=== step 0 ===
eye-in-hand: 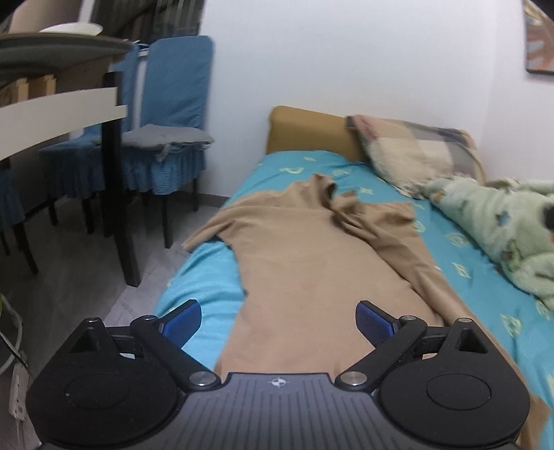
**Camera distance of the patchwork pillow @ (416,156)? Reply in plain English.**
The camera is separated from the patchwork pillow @ (416,156) by 0.860 meters.

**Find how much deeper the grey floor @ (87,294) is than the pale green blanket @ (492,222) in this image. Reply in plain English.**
The range offset of the grey floor @ (87,294) beyond the pale green blanket @ (492,222) is 0.217 meters.

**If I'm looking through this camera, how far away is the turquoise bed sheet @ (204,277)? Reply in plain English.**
Measured from the camera, the turquoise bed sheet @ (204,277) is 0.330 meters away.

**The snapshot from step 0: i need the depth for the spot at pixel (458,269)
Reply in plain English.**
The distance between the lens and the spot at pixel (458,269) is 0.435 meters.

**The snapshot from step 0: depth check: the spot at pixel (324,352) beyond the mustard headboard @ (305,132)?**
No

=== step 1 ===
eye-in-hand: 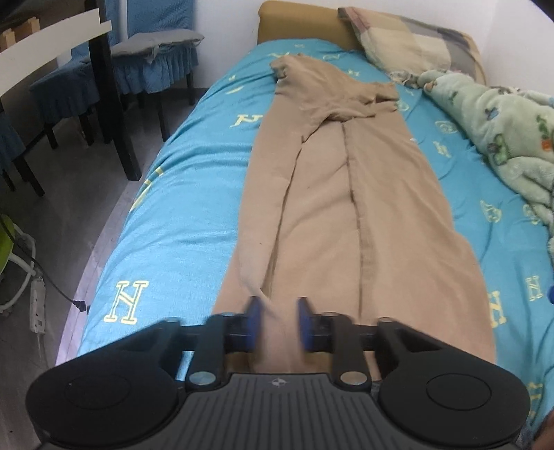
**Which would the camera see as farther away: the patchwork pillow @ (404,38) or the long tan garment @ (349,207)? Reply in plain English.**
Measured from the camera, the farther of the patchwork pillow @ (404,38) and the long tan garment @ (349,207) is the patchwork pillow.

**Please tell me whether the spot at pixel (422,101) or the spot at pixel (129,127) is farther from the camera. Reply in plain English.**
In terms of distance to the camera, between the spot at pixel (422,101) and the spot at pixel (129,127) the larger belongs to the spot at pixel (129,127).

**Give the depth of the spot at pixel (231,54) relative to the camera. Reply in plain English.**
Along the camera's viewing axis, the spot at pixel (231,54) is 1.019 meters out.

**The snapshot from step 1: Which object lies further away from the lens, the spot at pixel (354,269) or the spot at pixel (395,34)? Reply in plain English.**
Between the spot at pixel (395,34) and the spot at pixel (354,269), the one that lies farther from the camera is the spot at pixel (395,34).

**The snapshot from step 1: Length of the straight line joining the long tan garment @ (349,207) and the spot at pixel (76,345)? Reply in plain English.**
The long tan garment @ (349,207) and the spot at pixel (76,345) sit about 0.732 meters from each other.

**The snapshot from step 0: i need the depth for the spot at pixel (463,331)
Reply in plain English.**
The distance between the lens and the spot at pixel (463,331) is 0.077 meters.

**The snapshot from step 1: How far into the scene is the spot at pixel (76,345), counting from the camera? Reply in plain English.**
The z-distance from the camera to the spot at pixel (76,345) is 0.491 meters.

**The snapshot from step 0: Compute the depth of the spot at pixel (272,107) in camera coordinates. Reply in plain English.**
Measured from the camera, the spot at pixel (272,107) is 1.101 meters away.

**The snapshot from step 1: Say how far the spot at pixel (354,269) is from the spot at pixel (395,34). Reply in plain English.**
Between the spot at pixel (354,269) and the spot at pixel (395,34), the distance is 0.986 meters.

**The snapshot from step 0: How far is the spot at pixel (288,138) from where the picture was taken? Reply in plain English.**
Relative to the camera, the spot at pixel (288,138) sits at a depth of 1.030 meters.

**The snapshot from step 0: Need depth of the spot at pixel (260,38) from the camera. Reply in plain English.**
Relative to the camera, the spot at pixel (260,38) sits at a depth of 0.931 meters.

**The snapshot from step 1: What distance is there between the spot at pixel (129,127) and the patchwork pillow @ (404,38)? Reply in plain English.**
Measured point to point, the spot at pixel (129,127) and the patchwork pillow @ (404,38) are 1.310 meters apart.

